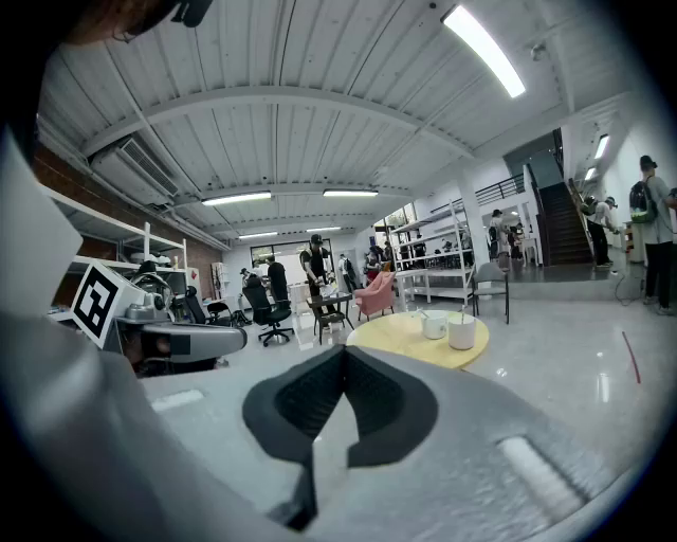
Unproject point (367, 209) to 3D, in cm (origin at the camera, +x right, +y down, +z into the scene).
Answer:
(87.8, -217.0, 539.1)

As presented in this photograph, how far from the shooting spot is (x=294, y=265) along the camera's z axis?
17.909ft

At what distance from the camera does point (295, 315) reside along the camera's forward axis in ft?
13.746

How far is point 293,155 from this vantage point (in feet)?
7.241

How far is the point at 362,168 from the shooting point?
294.0cm

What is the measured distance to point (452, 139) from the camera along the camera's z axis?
1.953 meters

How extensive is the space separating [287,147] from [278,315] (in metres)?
2.764

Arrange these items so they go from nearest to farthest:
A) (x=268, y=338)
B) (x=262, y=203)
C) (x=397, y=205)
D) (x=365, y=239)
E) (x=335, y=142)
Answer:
1. (x=335, y=142)
2. (x=268, y=338)
3. (x=262, y=203)
4. (x=397, y=205)
5. (x=365, y=239)

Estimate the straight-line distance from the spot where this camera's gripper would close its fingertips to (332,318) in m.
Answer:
2.373

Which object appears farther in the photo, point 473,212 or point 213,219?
point 213,219

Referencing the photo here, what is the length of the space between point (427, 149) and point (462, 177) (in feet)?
3.397

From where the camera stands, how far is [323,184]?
10.652 ft

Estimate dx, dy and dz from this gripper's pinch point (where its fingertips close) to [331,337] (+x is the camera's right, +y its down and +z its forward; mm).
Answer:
(-177, 1062, 2460)

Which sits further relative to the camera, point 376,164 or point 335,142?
point 376,164

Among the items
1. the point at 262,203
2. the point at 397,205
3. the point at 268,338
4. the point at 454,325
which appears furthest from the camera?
the point at 397,205

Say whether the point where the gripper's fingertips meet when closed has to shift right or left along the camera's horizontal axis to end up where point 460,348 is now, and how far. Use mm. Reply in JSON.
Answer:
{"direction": "right", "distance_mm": 390}

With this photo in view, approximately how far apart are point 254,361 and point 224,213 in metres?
3.765

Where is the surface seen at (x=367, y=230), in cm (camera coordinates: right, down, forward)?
(91.4, -148.3, 572.3)

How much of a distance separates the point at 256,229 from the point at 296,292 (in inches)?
110.91

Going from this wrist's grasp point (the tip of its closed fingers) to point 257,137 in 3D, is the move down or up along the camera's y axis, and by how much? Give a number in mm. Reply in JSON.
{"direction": "up", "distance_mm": 1867}

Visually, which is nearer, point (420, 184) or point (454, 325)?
point (454, 325)

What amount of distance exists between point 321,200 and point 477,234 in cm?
383.1

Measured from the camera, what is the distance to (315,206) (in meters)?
4.490

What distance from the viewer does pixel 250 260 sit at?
533.6 centimetres

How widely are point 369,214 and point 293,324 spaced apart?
14.586 ft

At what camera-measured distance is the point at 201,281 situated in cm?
405.4

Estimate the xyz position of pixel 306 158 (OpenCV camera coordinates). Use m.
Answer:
(-0.615, -1.902, 2.351)
